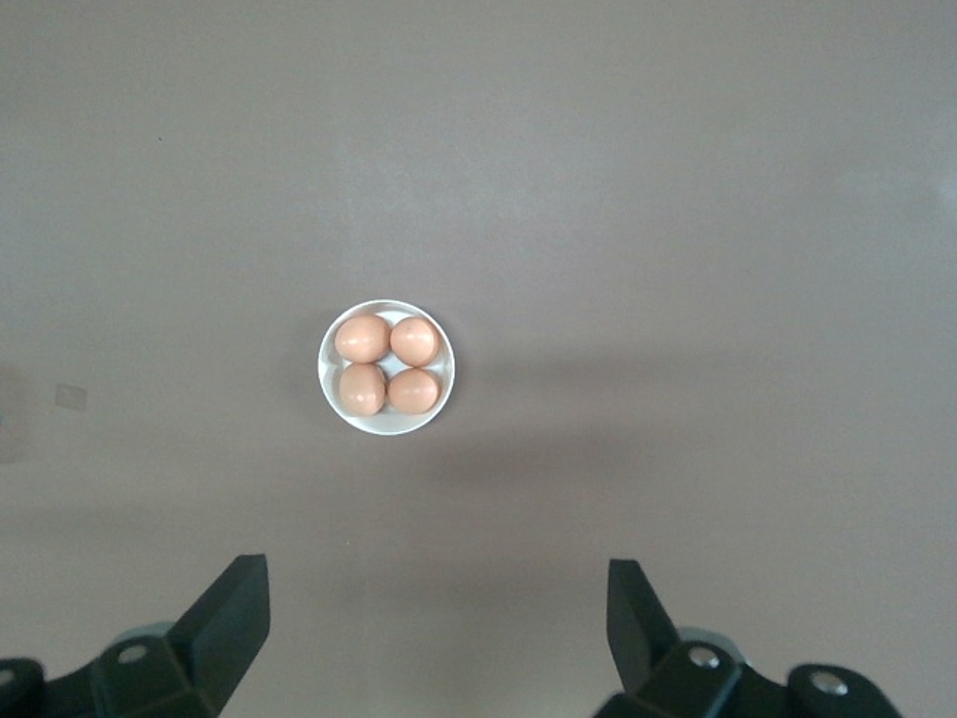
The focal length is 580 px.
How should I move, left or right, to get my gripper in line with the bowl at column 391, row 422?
Left.
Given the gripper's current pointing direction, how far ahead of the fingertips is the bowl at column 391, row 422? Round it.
Around 36 centimeters.
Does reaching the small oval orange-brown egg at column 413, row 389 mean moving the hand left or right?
Left.
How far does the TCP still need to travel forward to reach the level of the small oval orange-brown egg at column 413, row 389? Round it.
Around 35 centimeters.
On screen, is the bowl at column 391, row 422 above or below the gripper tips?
Above.
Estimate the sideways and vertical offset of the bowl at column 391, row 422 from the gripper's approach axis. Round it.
7 centimeters left, then 4 centimeters down.
